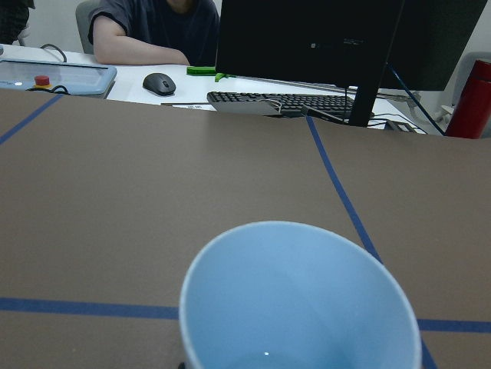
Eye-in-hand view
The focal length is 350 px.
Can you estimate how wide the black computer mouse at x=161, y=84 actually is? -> About 80 millimetres across.
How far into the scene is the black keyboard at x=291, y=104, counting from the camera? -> 883 millimetres from the camera.
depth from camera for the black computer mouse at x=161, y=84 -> Somewhere near 881 millimetres.
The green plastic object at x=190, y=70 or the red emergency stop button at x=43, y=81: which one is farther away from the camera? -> Farther: the green plastic object
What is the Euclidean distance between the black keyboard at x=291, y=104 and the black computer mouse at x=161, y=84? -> Just about 327 millimetres.
